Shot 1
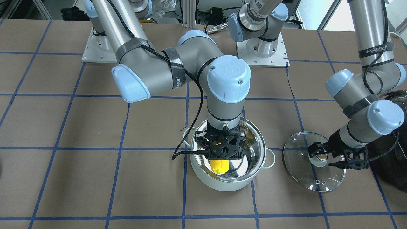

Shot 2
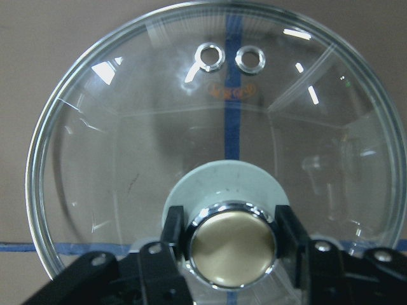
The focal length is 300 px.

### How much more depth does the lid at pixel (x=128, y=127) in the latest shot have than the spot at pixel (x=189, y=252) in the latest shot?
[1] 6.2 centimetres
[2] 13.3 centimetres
[1] 6.2 centimetres

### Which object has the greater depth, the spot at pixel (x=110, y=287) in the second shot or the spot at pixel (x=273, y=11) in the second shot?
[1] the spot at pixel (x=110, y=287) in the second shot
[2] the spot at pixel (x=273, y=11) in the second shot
[2] the spot at pixel (x=273, y=11) in the second shot

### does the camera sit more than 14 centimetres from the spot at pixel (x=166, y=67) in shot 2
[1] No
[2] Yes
[2] Yes

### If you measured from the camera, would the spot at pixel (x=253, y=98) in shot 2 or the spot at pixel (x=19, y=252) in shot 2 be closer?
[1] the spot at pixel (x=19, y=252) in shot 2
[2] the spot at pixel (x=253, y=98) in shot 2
[2] the spot at pixel (x=253, y=98) in shot 2

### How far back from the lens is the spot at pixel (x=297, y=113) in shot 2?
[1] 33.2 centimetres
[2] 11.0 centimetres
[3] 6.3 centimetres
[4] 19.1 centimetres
[4] 19.1 centimetres

